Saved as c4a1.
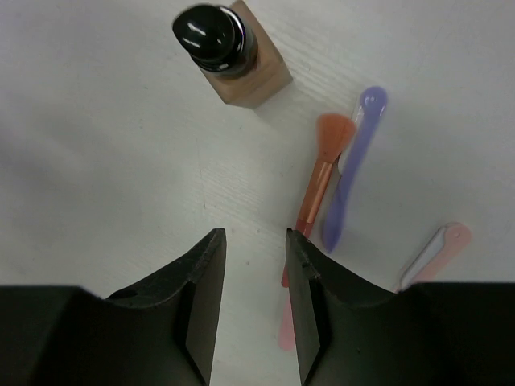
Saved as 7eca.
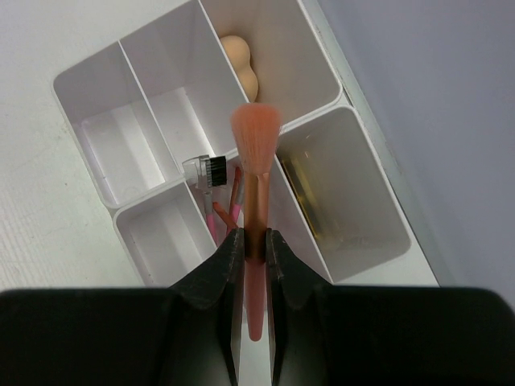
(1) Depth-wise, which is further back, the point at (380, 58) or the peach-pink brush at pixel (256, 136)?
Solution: the point at (380, 58)
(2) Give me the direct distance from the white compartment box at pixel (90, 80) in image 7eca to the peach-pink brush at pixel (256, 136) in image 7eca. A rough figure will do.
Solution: About 15cm, straight-line.
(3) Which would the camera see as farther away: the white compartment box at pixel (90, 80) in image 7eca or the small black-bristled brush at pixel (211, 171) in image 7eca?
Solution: It would be the white compartment box.
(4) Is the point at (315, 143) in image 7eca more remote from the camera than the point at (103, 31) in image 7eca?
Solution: No.
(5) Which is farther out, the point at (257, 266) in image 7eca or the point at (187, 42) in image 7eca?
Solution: The point at (187, 42) in image 7eca sits farther back.
